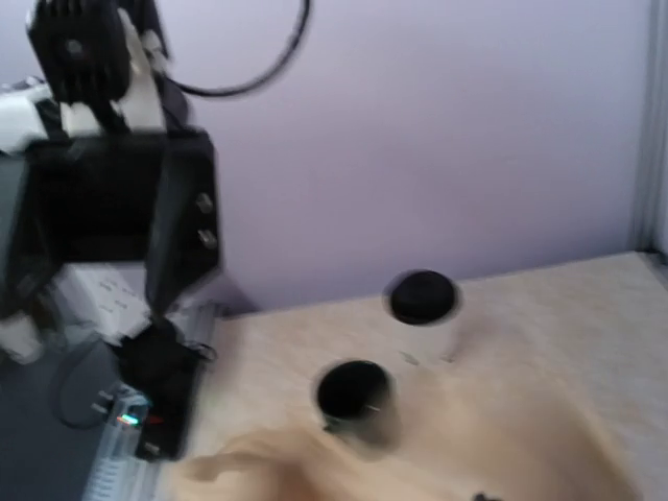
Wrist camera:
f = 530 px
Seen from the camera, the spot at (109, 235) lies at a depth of 26.6 centimeters.
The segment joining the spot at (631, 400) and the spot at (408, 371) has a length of 28.6 centimeters.
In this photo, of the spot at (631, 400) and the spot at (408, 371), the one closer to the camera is the spot at (631, 400).
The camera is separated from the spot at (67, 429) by 70.9 centimeters.
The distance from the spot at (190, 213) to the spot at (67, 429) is 64.1 centimeters.
